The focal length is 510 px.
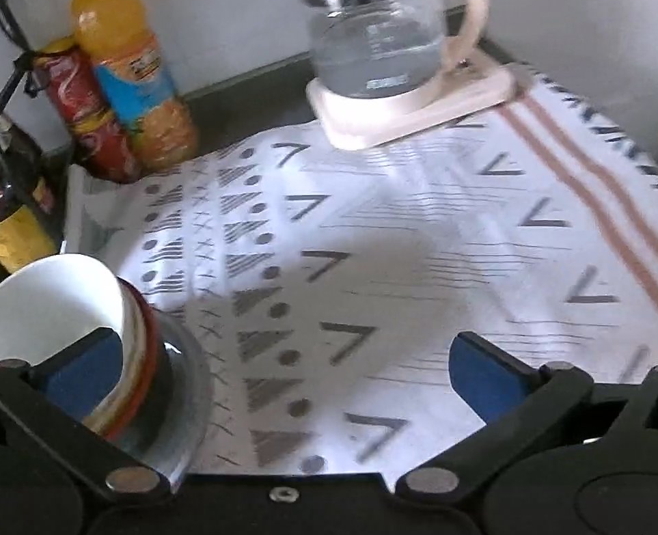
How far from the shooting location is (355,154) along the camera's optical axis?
0.529 meters

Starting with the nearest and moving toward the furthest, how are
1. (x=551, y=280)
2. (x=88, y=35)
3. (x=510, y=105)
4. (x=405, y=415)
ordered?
(x=405, y=415)
(x=551, y=280)
(x=88, y=35)
(x=510, y=105)

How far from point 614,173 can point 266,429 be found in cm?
38.0

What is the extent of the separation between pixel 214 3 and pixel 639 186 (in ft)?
1.687

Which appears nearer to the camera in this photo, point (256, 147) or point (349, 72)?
point (349, 72)

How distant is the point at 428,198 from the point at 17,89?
1.680 feet

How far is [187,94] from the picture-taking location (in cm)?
62.5

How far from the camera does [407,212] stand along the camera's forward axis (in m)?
0.463

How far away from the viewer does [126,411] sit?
10.80 inches

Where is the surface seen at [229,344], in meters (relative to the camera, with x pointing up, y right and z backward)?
(-0.064, -0.081, -0.412)

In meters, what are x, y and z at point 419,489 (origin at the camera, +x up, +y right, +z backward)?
(-0.028, 0.012, -0.059)

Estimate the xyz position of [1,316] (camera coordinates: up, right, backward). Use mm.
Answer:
(-43, -243, -326)

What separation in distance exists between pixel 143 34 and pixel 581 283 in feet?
1.628

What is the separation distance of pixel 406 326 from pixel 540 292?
4.32 inches

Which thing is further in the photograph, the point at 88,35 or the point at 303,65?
the point at 303,65

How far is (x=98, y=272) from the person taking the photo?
310mm

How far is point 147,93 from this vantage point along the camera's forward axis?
52.0 cm

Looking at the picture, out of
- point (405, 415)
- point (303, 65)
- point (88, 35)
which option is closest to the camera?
point (405, 415)

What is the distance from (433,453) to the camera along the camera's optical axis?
322 millimetres

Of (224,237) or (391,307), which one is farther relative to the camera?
(224,237)

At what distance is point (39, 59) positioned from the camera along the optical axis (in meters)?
0.484

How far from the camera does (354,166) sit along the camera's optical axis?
518 millimetres

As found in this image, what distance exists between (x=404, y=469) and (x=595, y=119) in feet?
1.345
